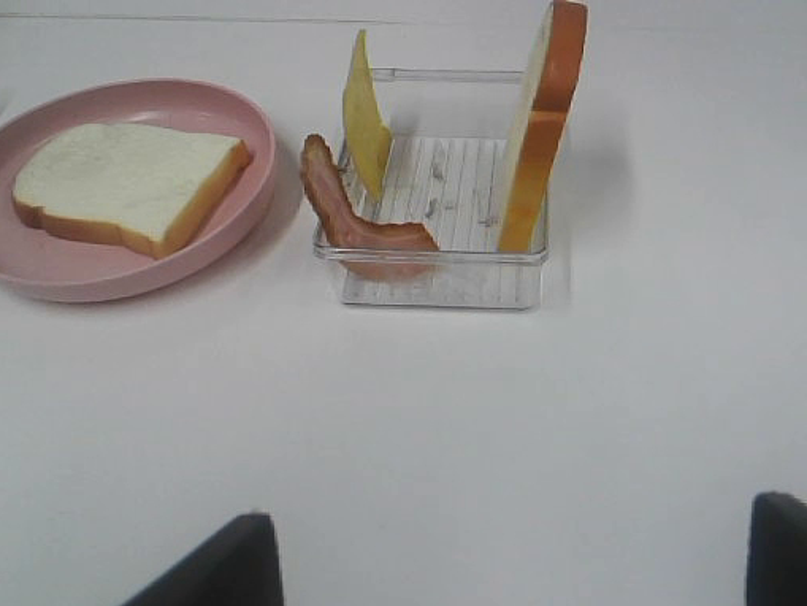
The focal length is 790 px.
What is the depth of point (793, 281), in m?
0.482
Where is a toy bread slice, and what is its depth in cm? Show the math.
Position in the image: (133, 186)
Opposite edges: (20, 173), (219, 200)
Apparent span = sqrt((219 - 20)^2 + (200 - 173)^2) = 201 px
True span: about 13.0 cm
Distance = focal length * true span / apparent span = 790 * 13.0 / 201 = 51.1 cm
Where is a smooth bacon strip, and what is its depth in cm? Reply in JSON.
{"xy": [346, 229], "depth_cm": 44.9}
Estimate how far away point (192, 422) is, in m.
0.420
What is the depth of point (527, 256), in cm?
44.0
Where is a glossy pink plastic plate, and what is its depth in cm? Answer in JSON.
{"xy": [38, 265], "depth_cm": 49.0}
